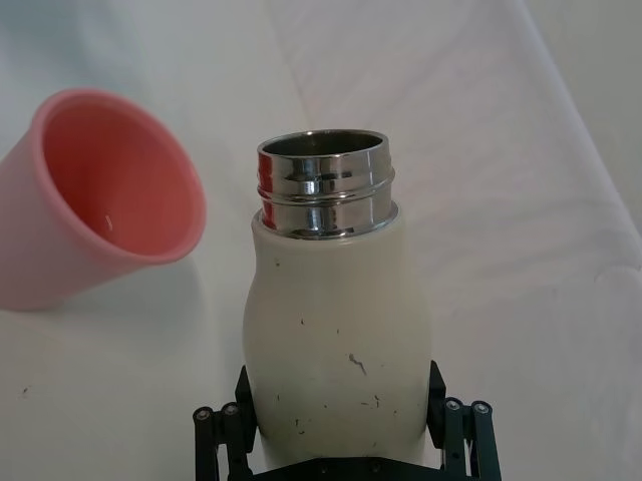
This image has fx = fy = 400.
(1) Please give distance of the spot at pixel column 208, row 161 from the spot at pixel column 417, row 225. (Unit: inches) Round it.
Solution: 11 in
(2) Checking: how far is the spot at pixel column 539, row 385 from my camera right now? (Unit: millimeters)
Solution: 425 mm
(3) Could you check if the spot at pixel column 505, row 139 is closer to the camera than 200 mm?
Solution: No
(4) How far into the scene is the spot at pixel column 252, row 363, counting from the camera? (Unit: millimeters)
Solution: 138 mm
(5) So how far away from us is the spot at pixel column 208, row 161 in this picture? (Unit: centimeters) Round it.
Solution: 33 cm
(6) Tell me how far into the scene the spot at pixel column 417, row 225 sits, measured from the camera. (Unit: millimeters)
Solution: 491 mm
